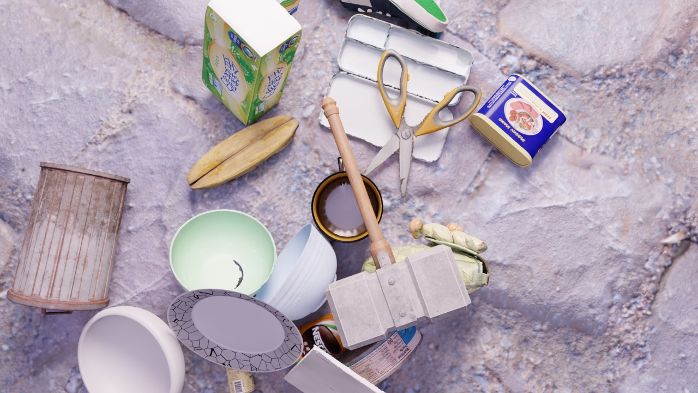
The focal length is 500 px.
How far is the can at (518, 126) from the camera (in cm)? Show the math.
Edge pixels: (491, 95), (546, 142)
Actual size across the view ~ 11.1 cm
Size in the image = sqrt((546 - 491)**2 + (142 - 95)**2) = 72 px
Depth = focal length * actual size / size in the image = 500 * 11.1 / 72 = 77.1 cm
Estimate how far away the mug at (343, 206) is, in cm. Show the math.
Edge pixels: (367, 177), (324, 235)
Actual size across the view ~ 10.8 cm
Size in the image = sqrt((367 - 324)**2 + (235 - 177)**2) = 72 px
Depth = focal length * actual size / size in the image = 500 * 10.8 / 72 = 75.0 cm
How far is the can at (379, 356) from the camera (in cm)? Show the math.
Edge pixels: (340, 361), (419, 331)
Actual size across the view ~ 12.2 cm
Size in the image = sqrt((419 - 340)**2 + (361 - 331)**2) = 85 px
Depth = focal length * actual size / size in the image = 500 * 12.2 / 85 = 71.8 cm
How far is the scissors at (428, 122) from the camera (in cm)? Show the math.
Edge pixels: (449, 91), (402, 196)
Actual size across the view ~ 17.5 cm
Size in the image = sqrt((449 - 402)**2 + (196 - 91)**2) = 115 px
Depth = focal length * actual size / size in the image = 500 * 17.5 / 115 = 76.1 cm
